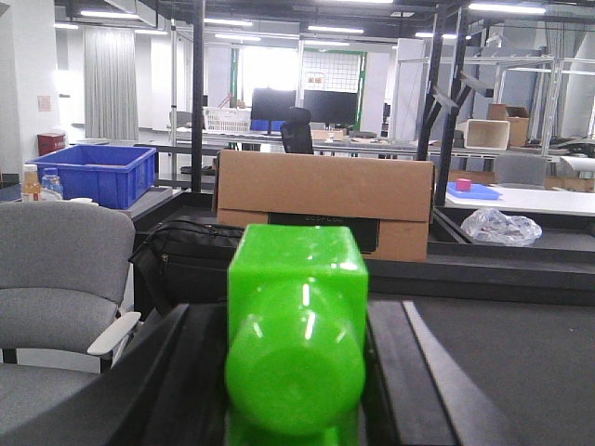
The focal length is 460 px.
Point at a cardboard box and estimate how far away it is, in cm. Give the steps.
Location: (376, 197)
Endpoints: (218, 200), (429, 212)
Apparent size = √((429 - 218)² + (212 - 200)²) = 211 px
Real size ≈ 45.1 cm
Depth = focal length × real size / apparent size = 460 × 45.1 / 211 = 98.3 cm
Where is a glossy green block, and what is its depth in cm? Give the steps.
Location: (298, 278)
Endpoints: (229, 334), (363, 338)
Apparent size = √((363 - 229)² + (338 - 334)²) = 134 px
Real size ≈ 2.6 cm
Depth = focal length × real size / apparent size = 460 × 2.6 / 134 = 8.9 cm
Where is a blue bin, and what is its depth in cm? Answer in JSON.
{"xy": [112, 176], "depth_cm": 152.6}
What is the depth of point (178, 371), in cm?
8.2
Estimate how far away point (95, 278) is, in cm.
121.9
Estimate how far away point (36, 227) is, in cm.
123.7
